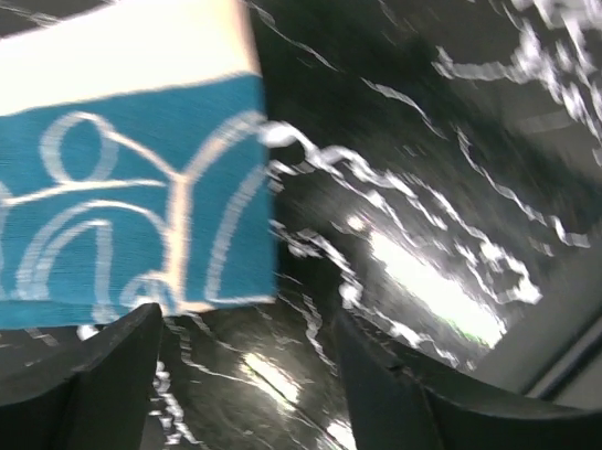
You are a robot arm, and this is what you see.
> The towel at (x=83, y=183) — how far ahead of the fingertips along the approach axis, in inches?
That'd be 4.9 inches.
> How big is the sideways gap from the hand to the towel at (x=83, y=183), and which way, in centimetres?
10.3 centimetres left to line up with the towel at (x=83, y=183).
